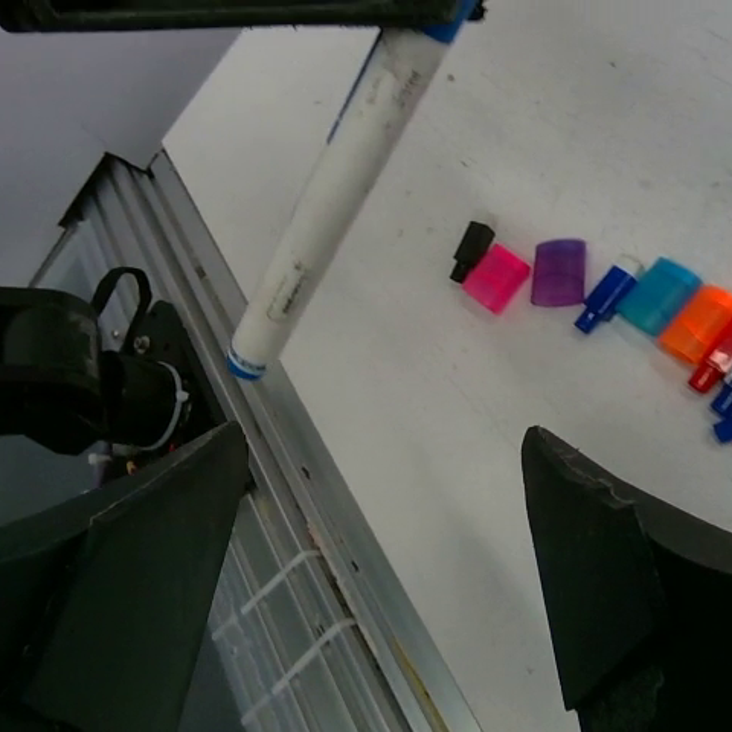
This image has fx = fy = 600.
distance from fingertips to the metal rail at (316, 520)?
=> Estimated at 0.233 m.
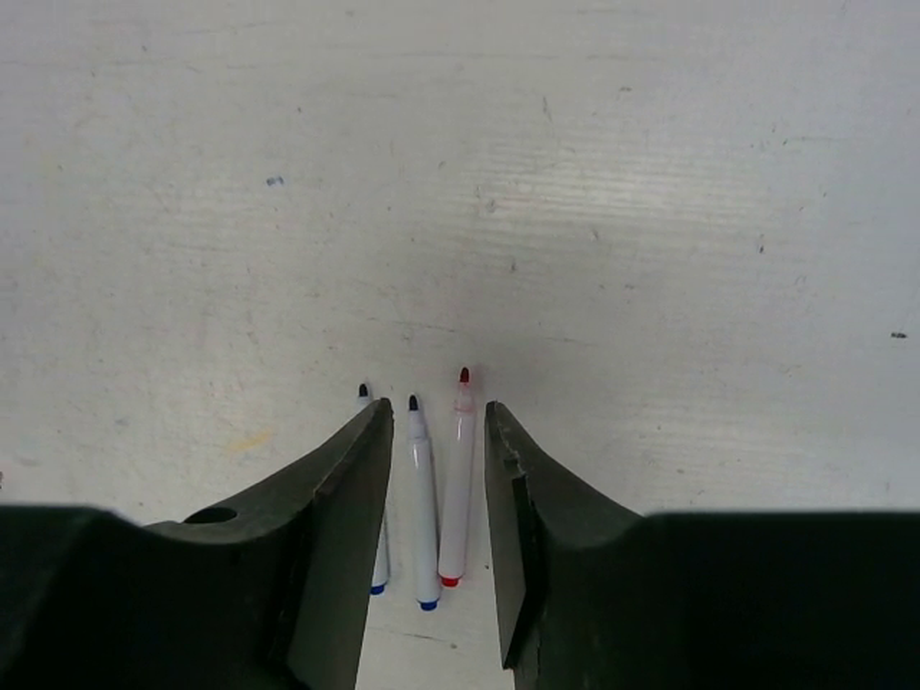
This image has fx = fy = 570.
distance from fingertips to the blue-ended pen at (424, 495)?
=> Estimated at 0.078 m.
